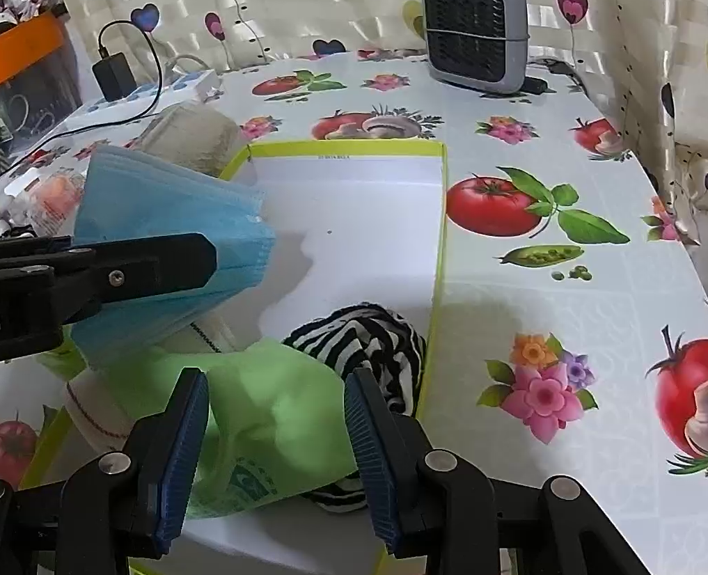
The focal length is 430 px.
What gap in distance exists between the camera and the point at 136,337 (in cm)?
13.7

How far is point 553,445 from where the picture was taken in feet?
0.54

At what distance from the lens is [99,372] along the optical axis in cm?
14.7

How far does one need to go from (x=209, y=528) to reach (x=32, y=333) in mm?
123

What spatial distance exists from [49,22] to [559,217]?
2.621ft

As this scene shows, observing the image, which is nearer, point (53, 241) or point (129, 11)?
point (53, 241)

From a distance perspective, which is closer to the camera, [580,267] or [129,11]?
[580,267]

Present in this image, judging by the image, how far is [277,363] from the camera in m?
0.15

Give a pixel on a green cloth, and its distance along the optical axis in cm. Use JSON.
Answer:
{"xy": [282, 419], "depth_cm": 13.7}

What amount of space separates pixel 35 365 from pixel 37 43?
619 millimetres

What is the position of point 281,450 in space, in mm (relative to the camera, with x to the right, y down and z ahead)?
(-23, 54, 135)

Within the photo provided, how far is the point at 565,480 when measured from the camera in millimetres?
74

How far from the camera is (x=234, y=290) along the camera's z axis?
16.1 cm

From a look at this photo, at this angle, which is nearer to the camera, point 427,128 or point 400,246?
point 400,246

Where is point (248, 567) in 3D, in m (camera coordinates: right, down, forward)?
(-0.036, 0.111, 0.139)

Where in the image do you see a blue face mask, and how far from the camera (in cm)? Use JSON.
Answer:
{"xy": [165, 198], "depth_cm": 13.9}

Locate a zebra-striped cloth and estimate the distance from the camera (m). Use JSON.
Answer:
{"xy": [365, 345], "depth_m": 0.168}

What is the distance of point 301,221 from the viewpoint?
0.919ft

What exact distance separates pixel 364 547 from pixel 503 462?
0.215 ft

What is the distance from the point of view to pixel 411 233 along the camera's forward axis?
0.26 meters
